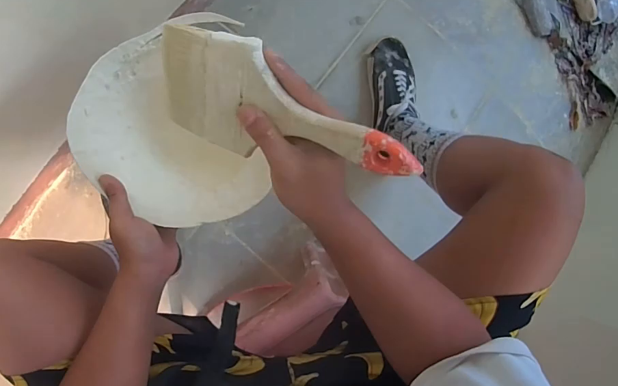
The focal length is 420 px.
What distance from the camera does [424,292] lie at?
1.119ft

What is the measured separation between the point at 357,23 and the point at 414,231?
43.0 centimetres

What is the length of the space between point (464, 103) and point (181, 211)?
67.6 centimetres

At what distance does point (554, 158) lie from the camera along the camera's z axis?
413 mm

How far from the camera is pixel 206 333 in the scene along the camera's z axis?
47.9 cm

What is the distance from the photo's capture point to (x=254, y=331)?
583mm

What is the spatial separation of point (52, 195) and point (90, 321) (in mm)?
470

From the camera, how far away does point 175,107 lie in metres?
0.340

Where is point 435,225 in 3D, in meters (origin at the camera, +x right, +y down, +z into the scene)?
(0.255, 0.066, 0.811)

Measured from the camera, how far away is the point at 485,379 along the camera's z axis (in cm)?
28.1

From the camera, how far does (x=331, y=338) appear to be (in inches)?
19.07

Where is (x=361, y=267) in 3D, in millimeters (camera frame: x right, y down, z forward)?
(45, 60, 342)

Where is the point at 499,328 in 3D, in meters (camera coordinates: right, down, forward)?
(0.213, 0.142, 0.404)

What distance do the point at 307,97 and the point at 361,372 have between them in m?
0.309

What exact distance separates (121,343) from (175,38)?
0.893 ft

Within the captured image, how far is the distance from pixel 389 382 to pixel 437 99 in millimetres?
595

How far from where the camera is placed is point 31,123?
1.611 feet

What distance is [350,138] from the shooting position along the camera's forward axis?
287mm
